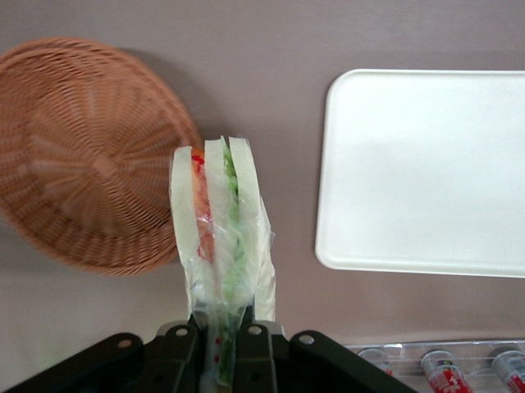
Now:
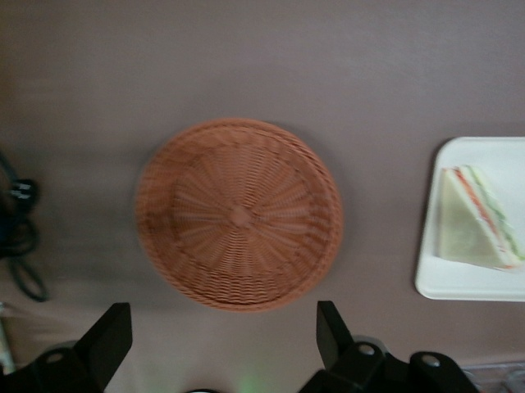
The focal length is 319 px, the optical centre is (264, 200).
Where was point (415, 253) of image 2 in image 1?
[313, 215]
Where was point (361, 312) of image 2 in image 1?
hidden
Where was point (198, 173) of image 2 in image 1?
[49, 112]
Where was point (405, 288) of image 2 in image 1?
[307, 257]
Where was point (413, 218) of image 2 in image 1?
[306, 172]
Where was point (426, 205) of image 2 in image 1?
[321, 157]
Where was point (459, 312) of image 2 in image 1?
[368, 285]
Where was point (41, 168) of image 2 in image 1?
out of view
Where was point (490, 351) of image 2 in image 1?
[404, 329]
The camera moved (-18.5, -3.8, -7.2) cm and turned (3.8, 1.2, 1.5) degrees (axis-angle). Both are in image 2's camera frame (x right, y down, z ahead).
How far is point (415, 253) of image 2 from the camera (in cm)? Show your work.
Same point in image 1: (313, 215)
Lens distortion: small
With the camera's turn undone = (313, 215) rotated by (-3.8, -1.2, -1.5) degrees = (307, 235)
Disparity in x = 307 - 415 = -108 px
Pixels from centre = 307 - 264 = 43 px
Depth = (focal length * move right - pixels from centre * move ahead) / disparity = (319 * (-18.5) - 43 * (-7.2)) / (-108) = (-5901.5 - (-309.6)) / (-108) = -5591.9 / (-108) = 51.8 cm
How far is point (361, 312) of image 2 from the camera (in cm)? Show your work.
Same point in image 1: hidden, so can't triangulate
Depth by eye ≈ 55.2 cm
